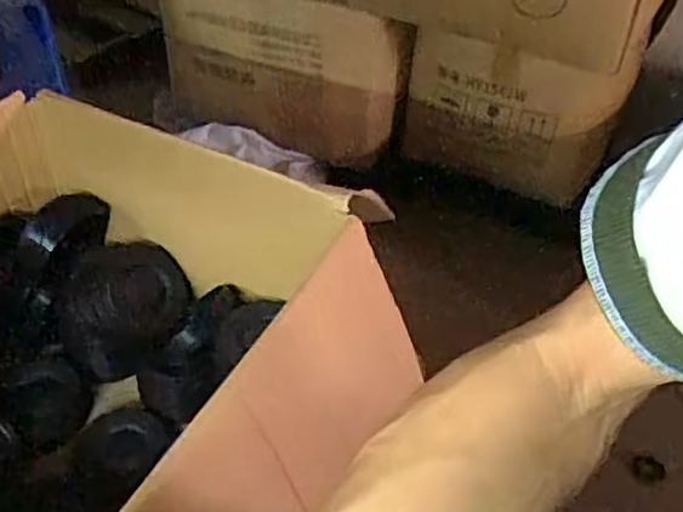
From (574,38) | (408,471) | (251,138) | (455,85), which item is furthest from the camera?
(251,138)

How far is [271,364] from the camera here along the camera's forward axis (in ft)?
2.043

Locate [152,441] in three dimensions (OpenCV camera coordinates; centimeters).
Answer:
(-24.0, 23.5, 92.2)

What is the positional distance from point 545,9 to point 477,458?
128.6 centimetres

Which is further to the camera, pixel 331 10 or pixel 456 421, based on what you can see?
pixel 331 10

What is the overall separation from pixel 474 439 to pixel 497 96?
4.812 feet

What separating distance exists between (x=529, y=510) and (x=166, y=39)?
5.653ft

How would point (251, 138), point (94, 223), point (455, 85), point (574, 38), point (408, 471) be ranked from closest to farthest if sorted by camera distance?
point (408, 471)
point (94, 223)
point (574, 38)
point (455, 85)
point (251, 138)

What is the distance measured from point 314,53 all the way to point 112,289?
1006 mm

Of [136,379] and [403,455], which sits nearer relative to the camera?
[403,455]

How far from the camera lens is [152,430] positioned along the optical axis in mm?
923

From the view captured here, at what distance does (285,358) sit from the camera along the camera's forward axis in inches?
25.20

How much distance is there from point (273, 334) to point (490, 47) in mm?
1228

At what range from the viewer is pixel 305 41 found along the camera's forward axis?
1.738 metres

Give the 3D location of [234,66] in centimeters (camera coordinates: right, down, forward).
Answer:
(-27.3, -48.6, 186.7)

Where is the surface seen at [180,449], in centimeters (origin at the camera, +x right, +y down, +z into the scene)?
(-11.9, 14.3, 53.7)

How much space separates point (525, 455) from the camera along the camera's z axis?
0.325 meters

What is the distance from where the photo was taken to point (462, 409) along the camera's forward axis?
0.327m

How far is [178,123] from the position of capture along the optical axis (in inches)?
81.87

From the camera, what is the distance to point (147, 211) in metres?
0.951

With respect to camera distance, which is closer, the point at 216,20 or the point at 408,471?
the point at 408,471

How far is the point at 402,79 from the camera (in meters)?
1.673

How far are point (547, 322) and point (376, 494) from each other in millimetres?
118
